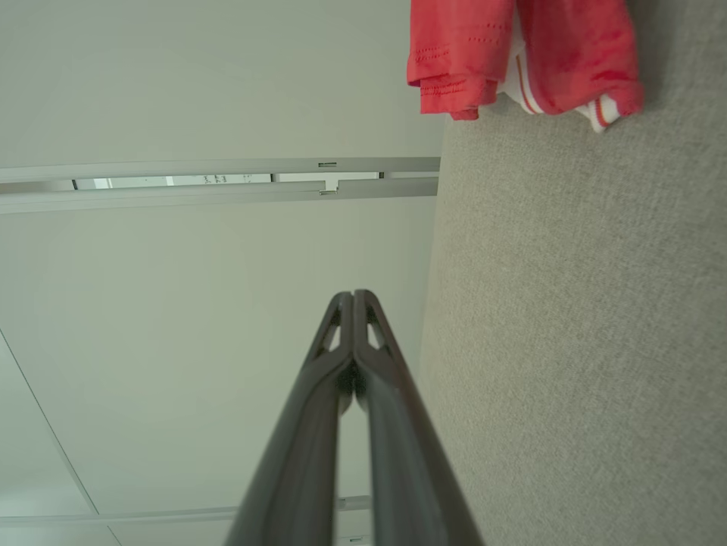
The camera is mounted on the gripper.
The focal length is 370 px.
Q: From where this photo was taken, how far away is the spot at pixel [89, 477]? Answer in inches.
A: ~39.4 inches.
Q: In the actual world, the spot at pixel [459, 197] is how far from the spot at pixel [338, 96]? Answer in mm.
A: ~428 millimetres.
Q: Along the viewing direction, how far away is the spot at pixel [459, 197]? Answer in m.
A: ~0.351 metres.
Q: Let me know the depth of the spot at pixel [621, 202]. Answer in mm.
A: ~164 millimetres.
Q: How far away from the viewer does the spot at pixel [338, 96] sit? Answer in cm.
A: ~67.1 centimetres.
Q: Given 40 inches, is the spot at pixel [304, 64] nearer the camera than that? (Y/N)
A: Y.
